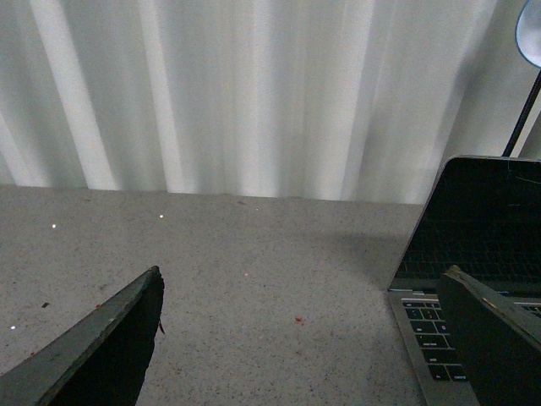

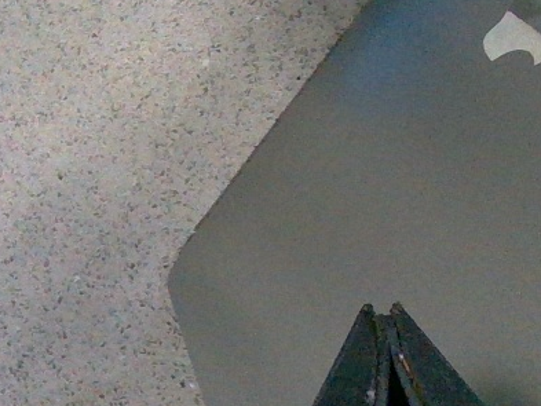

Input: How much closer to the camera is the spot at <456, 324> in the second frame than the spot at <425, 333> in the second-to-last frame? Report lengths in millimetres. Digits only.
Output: 191
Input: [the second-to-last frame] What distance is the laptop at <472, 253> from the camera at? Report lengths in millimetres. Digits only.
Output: 394
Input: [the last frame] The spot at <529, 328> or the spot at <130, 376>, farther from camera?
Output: spot at <130, 376>
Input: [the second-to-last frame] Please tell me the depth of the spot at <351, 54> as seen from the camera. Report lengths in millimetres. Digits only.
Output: 500
